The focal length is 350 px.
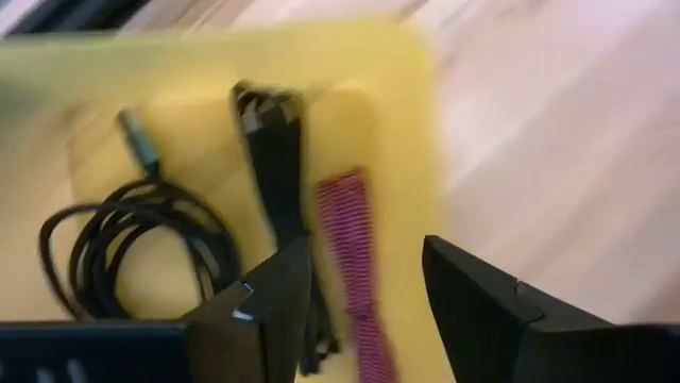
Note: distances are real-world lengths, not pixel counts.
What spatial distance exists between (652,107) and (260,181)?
232 millimetres

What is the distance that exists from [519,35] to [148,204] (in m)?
0.22

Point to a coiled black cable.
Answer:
(207,230)

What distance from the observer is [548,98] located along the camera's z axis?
0.646ft

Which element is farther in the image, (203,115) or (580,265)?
(580,265)

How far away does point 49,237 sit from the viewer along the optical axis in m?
0.18

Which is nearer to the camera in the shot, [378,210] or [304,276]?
[304,276]

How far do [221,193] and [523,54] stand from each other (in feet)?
0.61

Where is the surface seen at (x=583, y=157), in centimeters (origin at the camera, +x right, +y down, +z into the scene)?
(14.2, -2.2, 20.1)

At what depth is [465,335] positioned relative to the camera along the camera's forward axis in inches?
3.08

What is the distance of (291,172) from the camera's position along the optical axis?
6.99 inches

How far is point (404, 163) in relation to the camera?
193 millimetres

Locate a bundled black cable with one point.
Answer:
(278, 160)

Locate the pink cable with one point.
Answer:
(342,217)

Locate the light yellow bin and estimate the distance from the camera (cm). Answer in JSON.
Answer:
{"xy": [409, 106], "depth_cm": 19.1}

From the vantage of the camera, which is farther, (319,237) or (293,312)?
(319,237)

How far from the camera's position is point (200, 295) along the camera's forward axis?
186mm

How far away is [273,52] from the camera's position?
183 millimetres

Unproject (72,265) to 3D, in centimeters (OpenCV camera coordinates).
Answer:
(-14.3, 3.7, 18.0)

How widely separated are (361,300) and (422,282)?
3.7cm

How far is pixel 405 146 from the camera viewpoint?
19.3 cm
